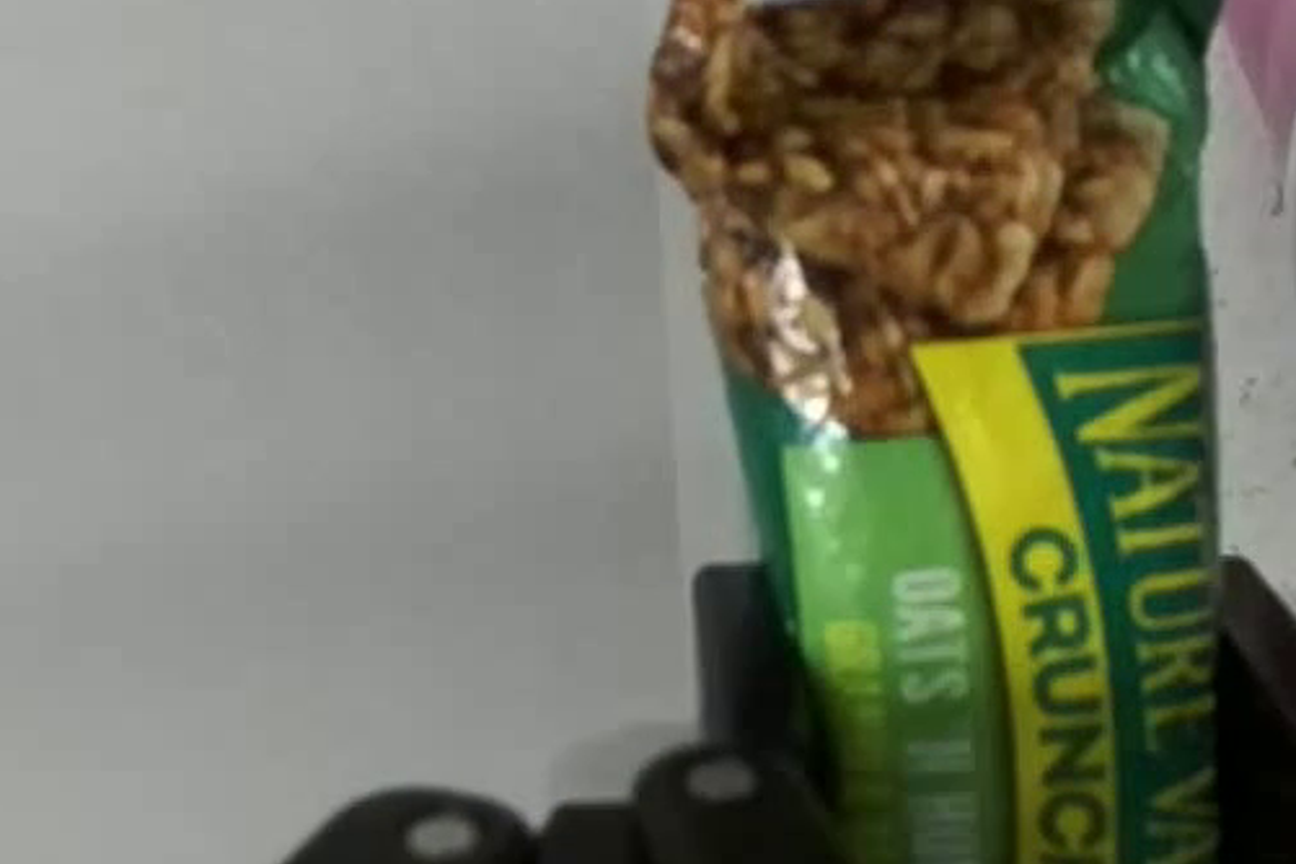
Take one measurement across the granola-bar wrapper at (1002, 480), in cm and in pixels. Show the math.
Actual size: about 3.6 cm
Edge pixels: (749, 483), (1215, 479)
Apparent size = sqrt((1215 - 749)^2 + (483 - 479)^2) = 466 px
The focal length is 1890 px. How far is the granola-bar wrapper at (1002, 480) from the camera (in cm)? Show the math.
Depth = focal length * actual size / apparent size = 1890 * 3.6 / 466 = 14.6 cm
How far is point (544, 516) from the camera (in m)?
0.338
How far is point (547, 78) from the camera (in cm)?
30.0
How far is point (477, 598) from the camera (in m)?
0.346
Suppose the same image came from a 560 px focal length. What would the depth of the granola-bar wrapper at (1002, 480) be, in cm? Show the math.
Depth = focal length * actual size / apparent size = 560 * 3.6 / 466 = 4.3 cm
